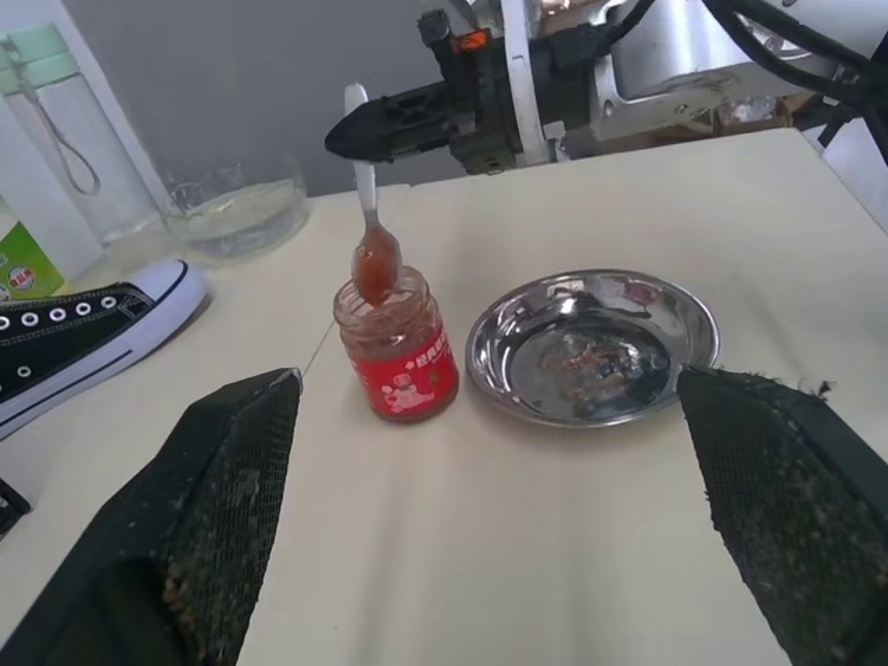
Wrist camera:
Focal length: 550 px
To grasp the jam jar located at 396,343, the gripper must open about 5.4 cm.
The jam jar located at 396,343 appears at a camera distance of 29.1 cm.
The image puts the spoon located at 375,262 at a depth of 28.3 cm.
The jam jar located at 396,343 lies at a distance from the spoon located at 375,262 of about 4.3 cm.
